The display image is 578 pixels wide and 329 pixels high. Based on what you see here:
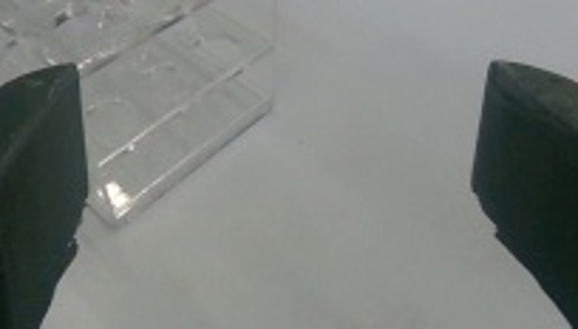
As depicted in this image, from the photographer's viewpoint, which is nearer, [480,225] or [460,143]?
[480,225]

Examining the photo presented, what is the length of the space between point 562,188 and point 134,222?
15.4 centimetres

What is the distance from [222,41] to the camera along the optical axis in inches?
8.74

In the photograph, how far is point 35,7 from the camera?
0.564 feet

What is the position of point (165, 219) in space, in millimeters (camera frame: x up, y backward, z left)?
(-19, -211, 43)

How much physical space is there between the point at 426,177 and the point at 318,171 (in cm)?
3.8

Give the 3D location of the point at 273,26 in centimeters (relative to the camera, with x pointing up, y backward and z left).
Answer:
(6.1, -26.9, 0.7)

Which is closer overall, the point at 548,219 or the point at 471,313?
the point at 548,219

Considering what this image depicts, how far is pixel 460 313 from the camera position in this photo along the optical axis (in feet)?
0.641

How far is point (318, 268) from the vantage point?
20.2 cm

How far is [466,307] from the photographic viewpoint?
0.646 ft

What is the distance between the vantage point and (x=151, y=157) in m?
0.222

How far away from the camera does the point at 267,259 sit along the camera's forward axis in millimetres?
203

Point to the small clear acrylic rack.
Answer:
(75, 18)

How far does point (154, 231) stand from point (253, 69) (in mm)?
84

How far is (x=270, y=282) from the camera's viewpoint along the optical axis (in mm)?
199

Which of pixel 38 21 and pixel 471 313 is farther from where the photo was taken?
pixel 471 313

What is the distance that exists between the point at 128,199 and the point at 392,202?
91 mm
